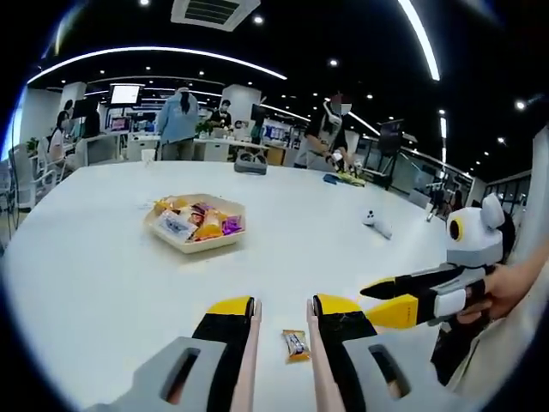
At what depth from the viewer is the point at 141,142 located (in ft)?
5.93

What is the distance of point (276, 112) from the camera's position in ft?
16.86

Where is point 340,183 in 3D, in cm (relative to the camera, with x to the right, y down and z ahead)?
(42.9, -19.9, 121.8)

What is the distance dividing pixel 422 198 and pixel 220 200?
5.12 metres

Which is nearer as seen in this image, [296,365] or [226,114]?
[296,365]

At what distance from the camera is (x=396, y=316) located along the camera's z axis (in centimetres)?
10.7

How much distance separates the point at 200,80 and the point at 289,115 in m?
3.10

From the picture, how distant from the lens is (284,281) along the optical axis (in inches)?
10.26

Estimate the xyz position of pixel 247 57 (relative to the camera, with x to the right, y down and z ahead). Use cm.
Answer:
(-70.6, -333.0, 283.5)

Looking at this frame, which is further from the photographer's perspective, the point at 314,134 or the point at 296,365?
the point at 314,134

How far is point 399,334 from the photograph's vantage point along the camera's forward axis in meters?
0.18

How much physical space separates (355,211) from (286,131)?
5.27 meters

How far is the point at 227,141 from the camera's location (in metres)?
3.03

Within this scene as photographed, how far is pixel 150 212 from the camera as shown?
28.2cm

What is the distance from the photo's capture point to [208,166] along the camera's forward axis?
0.87 metres

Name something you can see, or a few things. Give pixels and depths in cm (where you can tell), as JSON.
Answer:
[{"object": "white table", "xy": [103, 275]}, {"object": "beige container", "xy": [196, 222], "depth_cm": 32.1}]

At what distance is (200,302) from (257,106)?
4.01 metres

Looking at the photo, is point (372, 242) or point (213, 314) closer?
point (213, 314)
